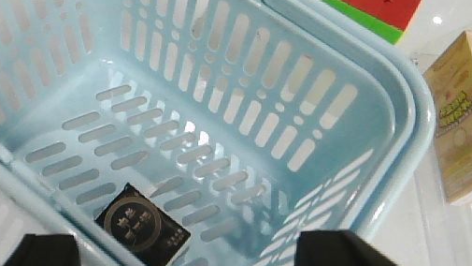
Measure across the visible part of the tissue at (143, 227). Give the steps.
Physical span ~ 6.9 cm
Edges: (113, 201), (176, 256)
Span in the image = sqrt((176 - 113)**2 + (256 - 201)**2) = 84 px
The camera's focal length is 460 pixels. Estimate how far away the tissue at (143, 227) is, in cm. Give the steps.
Distance = focal length * physical span / span in the image = 460 * 6.9 / 84 = 37.8 cm
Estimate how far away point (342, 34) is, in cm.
30.6
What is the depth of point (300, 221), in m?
0.352
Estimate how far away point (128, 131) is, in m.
0.461
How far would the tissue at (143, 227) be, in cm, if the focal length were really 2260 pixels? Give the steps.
Distance = focal length * physical span / span in the image = 2260 * 6.9 / 84 = 185.6 cm
